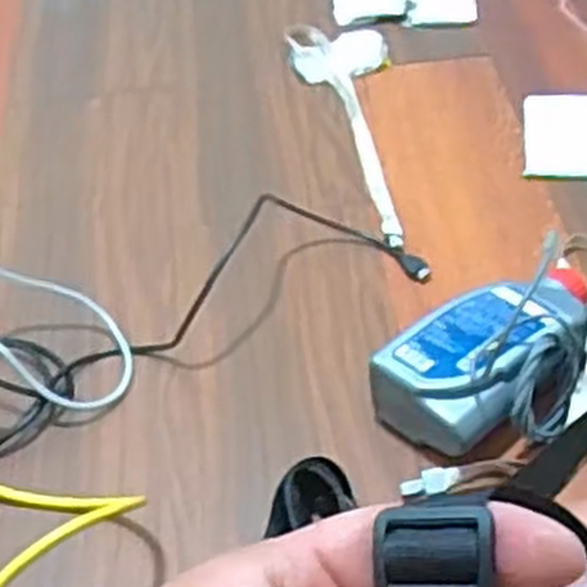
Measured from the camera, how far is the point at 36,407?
2.818 feet

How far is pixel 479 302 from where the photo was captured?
82.8 cm

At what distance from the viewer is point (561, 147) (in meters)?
1.071

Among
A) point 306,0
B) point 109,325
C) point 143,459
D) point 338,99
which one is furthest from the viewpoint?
point 306,0

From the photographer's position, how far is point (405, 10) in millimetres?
1300

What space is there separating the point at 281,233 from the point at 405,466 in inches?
12.00

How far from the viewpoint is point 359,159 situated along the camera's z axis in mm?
1083

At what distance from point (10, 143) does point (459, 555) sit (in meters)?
1.024

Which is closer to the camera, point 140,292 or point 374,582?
point 374,582

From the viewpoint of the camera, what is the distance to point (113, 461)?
0.831m

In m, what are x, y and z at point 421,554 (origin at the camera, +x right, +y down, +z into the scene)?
(0.026, 0.053, 0.196)

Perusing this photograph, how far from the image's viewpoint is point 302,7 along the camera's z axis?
133.2cm

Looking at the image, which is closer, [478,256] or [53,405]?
[53,405]

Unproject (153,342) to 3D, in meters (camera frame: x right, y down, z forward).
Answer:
(-0.124, 0.045, 0.913)

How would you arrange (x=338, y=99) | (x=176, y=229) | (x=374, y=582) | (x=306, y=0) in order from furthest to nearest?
(x=306, y=0), (x=338, y=99), (x=176, y=229), (x=374, y=582)

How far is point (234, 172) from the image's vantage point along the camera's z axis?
109.2 centimetres

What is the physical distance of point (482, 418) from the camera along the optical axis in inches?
29.93

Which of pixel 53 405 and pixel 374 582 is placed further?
pixel 53 405

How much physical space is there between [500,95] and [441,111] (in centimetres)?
7.6

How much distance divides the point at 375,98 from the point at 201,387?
455 millimetres

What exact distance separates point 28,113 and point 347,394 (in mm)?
543

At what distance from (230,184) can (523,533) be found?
908 mm

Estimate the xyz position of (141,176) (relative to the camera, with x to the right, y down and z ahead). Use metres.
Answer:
(-0.155, -0.119, 1.091)
